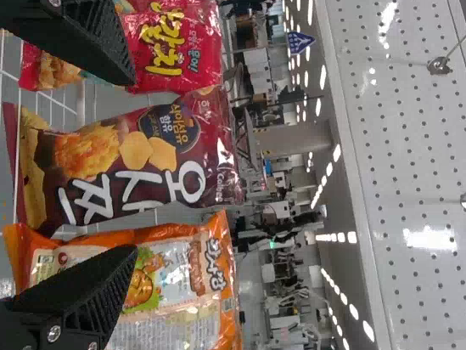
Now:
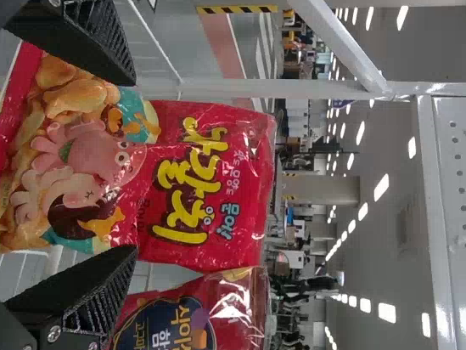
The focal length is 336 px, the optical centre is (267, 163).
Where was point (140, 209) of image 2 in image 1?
[135, 58]
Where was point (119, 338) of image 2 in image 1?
[140, 120]
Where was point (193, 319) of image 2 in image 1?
[182, 111]
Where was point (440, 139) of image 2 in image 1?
out of view
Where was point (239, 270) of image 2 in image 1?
[207, 88]
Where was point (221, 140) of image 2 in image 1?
[179, 12]
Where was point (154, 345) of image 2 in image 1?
[161, 122]
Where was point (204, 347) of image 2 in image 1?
[193, 126]
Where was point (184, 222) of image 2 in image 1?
[165, 63]
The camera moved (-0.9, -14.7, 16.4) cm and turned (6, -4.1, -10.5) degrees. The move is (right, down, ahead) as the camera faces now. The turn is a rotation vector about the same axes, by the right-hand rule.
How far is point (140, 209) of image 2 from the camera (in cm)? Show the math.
Match in image 1: (135, 58)
Lens distortion: small
With the camera's turn undone = (135, 58) rotated by (-6, 4.1, 10.5) degrees = (182, 78)
Shift in y = 78 − 209 = -131 px
Pixels from centre = 78 − 163 = -85 px
Depth = (focal length × move down − pixels from centre × move ahead) ÷ shift = (336 × (-14.7) − (-85) × 16.4) ÷ (-131) = (-4939.2 − (-1394)) ÷ (-131) = -3545.2 ÷ (-131) = 27.1 cm
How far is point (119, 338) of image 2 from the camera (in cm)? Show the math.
Match in image 1: (140, 120)
Lens distortion: small
With the camera's turn undone = (140, 120) rotated by (-6, 4.1, 10.5) degrees = (174, 136)
Shift in y = 136 − 338 = -202 px
Pixels from centre = 136 − 163 = -27 px
Depth = (focal length × move down − pixels from centre × move ahead) ÷ shift = (336 × (-14.7) − (-27) × 16.4) ÷ (-202) = (-4939.2 − (-442.8)) ÷ (-202) = -4496.4 ÷ (-202) = 22.3 cm
